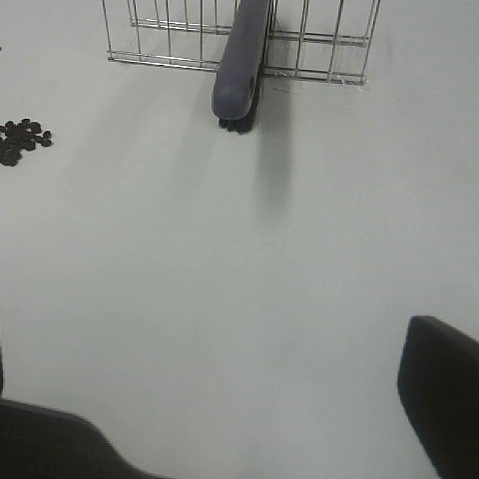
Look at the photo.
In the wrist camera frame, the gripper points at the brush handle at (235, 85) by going up.
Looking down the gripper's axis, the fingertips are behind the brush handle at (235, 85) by 25 centimeters.
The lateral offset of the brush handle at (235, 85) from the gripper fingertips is 3 centimeters right.
